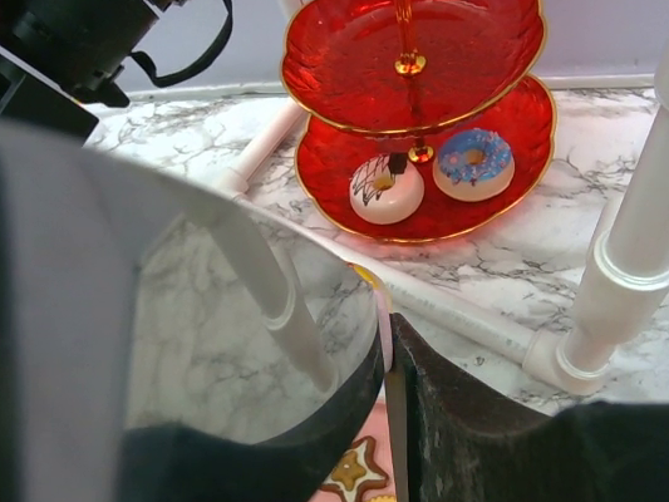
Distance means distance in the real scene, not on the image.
Going straight from the spot at (x=610, y=78) to the spot at (x=387, y=182) covers 247 mm.
The range from the camera to the spot at (x=387, y=182) is 440 mm.
The spot at (x=388, y=207) and the spot at (x=655, y=146) are 287 mm apart.
Measured point to point, the spot at (x=132, y=119) and the spot at (x=598, y=87) are 564 mm apart.
From where the picture was taken, the spot at (x=314, y=62) is about 424 mm away.
